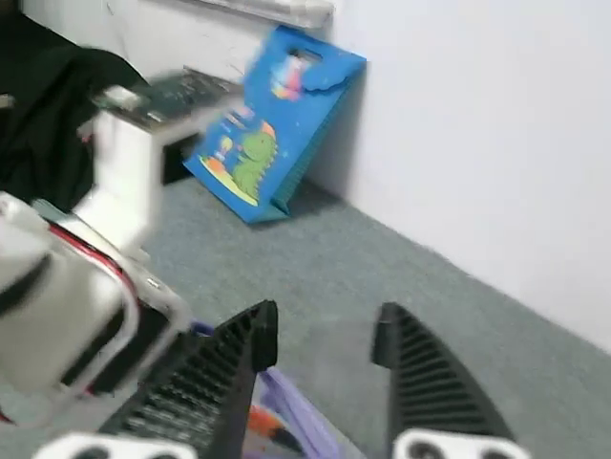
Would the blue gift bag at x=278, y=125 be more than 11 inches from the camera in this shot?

yes

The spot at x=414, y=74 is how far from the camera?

20.1 inches

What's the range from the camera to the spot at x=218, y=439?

3.1 inches

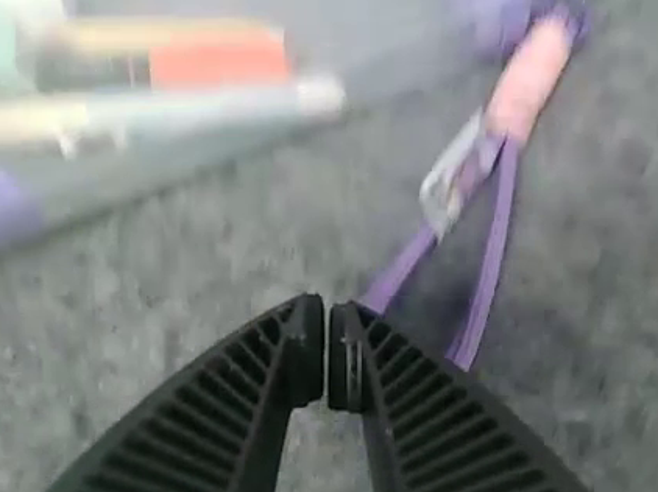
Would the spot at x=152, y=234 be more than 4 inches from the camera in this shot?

yes

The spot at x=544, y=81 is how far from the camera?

8.7 inches

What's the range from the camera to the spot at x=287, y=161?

8.3 inches

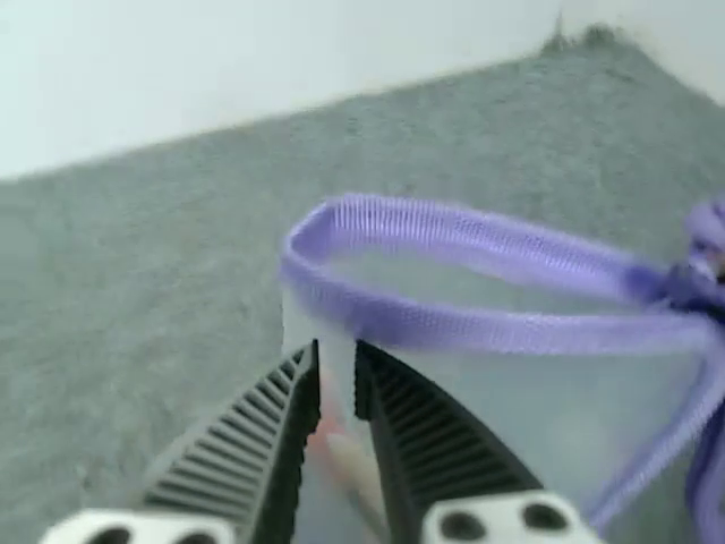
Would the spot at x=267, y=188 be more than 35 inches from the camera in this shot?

no

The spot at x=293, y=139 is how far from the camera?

19.3 inches

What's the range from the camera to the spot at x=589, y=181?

19.0 inches

